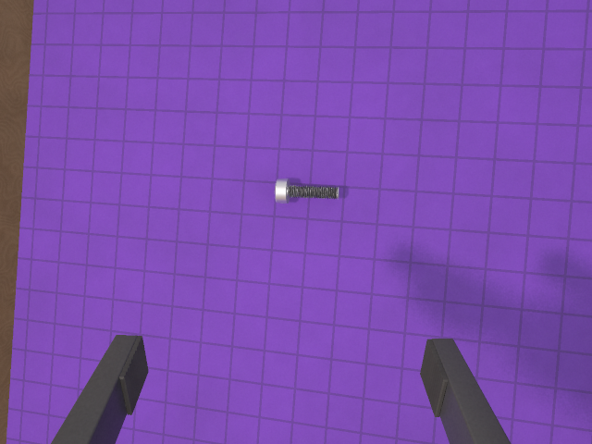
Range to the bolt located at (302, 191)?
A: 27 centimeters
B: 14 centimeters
A
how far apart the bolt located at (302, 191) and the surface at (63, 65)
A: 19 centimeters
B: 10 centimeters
A
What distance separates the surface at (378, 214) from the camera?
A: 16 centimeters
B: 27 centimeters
B
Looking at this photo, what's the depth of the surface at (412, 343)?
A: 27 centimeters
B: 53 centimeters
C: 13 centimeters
A
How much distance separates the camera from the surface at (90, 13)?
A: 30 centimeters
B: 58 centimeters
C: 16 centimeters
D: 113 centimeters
A
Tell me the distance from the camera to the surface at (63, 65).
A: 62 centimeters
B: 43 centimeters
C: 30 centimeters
C
